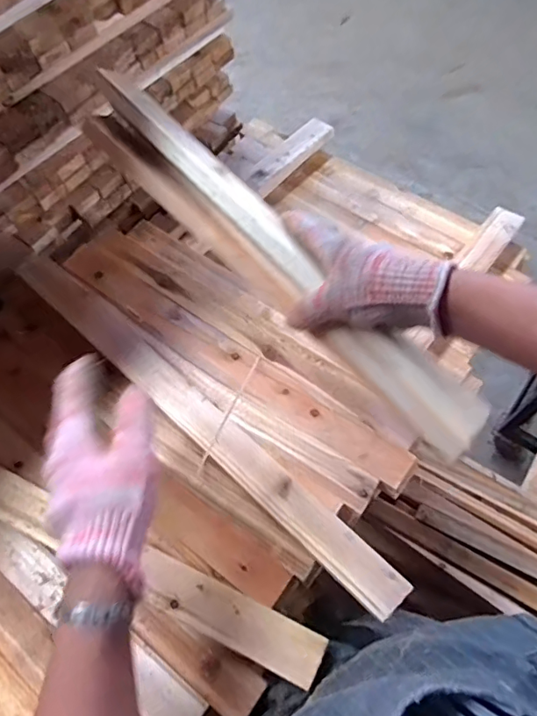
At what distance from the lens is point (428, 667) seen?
1.020ft

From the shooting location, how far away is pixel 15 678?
0.45 metres

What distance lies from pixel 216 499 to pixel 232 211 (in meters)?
0.29

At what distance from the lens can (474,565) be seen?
1.16 metres

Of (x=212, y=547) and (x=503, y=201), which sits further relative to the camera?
(x=503, y=201)

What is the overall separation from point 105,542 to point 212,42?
710mm

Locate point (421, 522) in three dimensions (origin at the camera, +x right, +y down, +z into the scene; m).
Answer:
(0.372, 0.400, 1.218)

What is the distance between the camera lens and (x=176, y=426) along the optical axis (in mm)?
546

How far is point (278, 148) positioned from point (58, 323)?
0.43m

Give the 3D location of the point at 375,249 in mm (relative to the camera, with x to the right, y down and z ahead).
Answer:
(86, -87, 403)

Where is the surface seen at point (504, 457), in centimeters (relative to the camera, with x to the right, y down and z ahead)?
(100.0, 42.3, 212.4)

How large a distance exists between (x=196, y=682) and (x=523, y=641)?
28.7 centimetres

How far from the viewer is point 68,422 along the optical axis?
35.5 cm

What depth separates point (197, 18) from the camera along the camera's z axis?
686mm

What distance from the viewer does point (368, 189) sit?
0.79 m

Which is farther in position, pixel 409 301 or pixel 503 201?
pixel 503 201

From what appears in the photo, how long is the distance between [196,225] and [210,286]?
16.2 cm

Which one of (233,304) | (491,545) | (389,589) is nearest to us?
(389,589)

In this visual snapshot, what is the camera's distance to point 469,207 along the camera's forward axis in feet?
8.63

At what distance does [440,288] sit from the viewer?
14.52 inches

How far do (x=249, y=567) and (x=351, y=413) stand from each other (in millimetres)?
189

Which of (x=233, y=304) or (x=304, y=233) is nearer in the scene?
(x=304, y=233)

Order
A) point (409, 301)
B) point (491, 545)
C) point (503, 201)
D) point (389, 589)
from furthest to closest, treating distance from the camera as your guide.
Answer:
1. point (503, 201)
2. point (491, 545)
3. point (389, 589)
4. point (409, 301)
